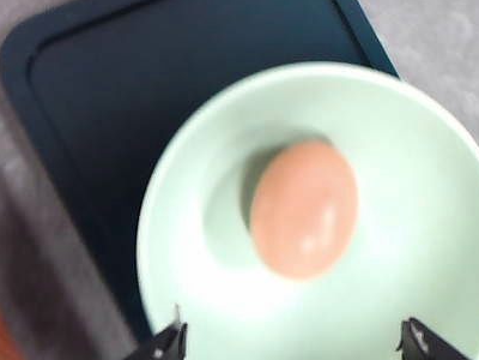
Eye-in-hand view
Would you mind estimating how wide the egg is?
4.4 centimeters or so.
